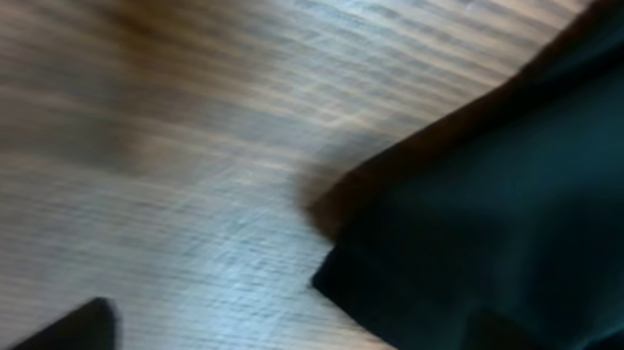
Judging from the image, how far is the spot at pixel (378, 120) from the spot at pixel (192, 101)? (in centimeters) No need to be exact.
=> My estimate is 5 centimeters.
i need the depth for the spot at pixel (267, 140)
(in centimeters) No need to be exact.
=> 12 centimeters from the camera.
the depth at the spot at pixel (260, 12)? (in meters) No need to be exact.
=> Approximately 0.11 meters.
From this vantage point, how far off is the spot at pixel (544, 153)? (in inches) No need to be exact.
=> Close to 4 inches.
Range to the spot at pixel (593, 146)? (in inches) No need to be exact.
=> That's 4 inches.
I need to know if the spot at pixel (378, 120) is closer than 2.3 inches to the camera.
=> no
